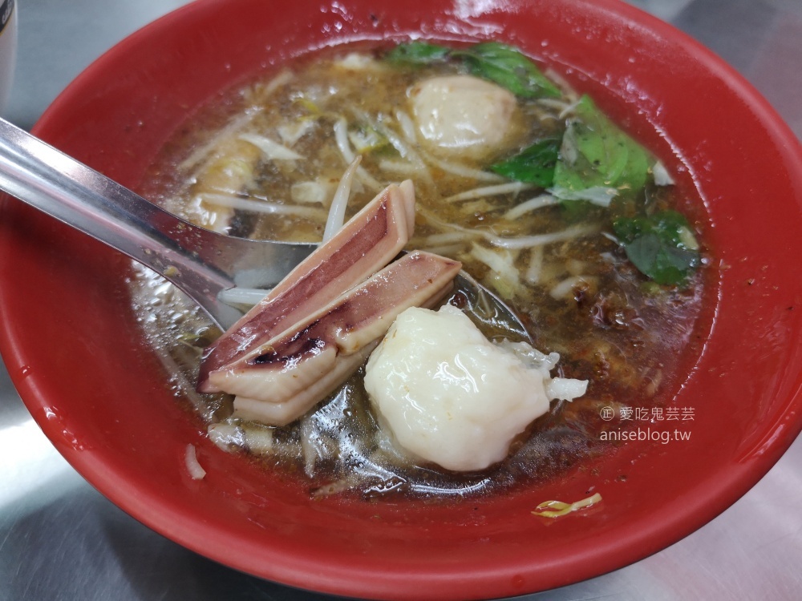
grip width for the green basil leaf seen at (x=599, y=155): 2 cm
